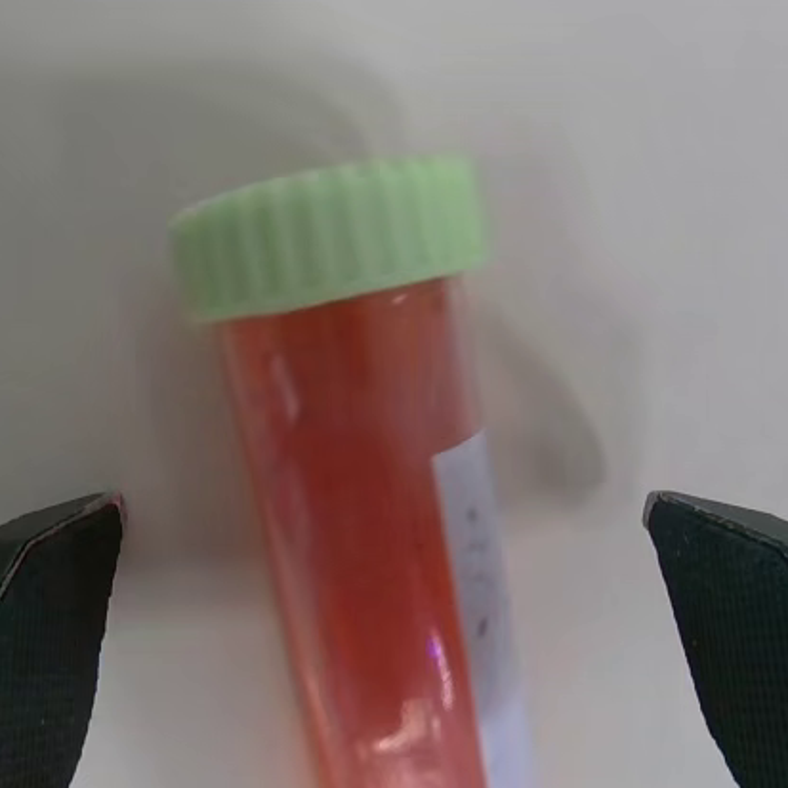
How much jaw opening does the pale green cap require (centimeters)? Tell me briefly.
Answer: The estimated width of the pale green cap is 1.3 centimeters.
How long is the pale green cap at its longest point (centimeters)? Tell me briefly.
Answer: The actual length of the pale green cap is close to 3.5 centimeters.
